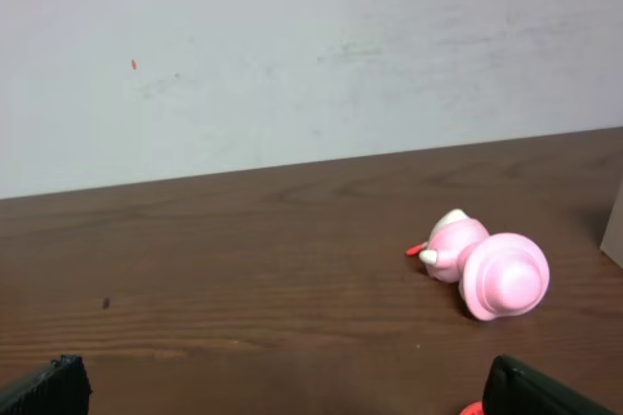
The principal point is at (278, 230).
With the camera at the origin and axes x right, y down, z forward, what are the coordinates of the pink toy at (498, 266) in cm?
[15.5, 2.5, 29.4]

